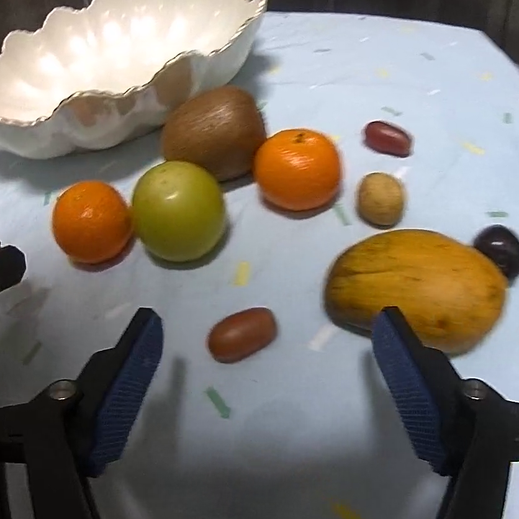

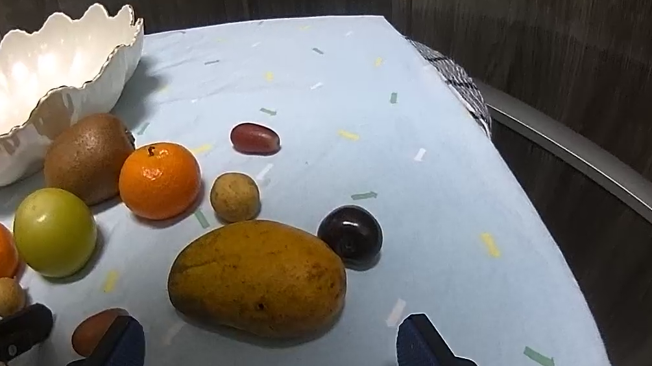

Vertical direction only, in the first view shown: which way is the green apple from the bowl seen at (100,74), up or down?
down
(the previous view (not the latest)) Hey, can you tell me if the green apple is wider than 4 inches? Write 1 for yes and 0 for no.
0
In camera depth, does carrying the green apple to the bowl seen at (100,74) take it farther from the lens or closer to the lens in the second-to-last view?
farther
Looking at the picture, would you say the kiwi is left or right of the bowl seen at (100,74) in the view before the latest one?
right
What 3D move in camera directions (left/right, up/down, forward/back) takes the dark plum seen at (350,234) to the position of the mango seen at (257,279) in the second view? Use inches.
left by 1.6 inches, then down by 0.6 inches, then back by 1.0 inches
